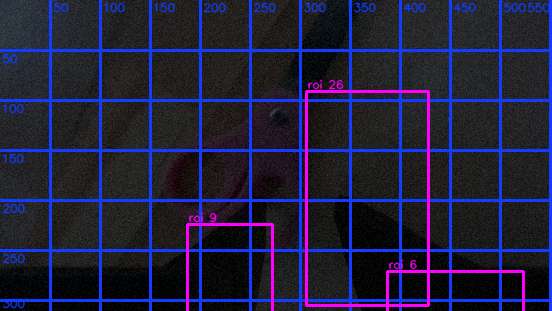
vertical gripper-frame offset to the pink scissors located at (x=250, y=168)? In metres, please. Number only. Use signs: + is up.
0.02
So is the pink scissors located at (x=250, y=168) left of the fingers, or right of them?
left
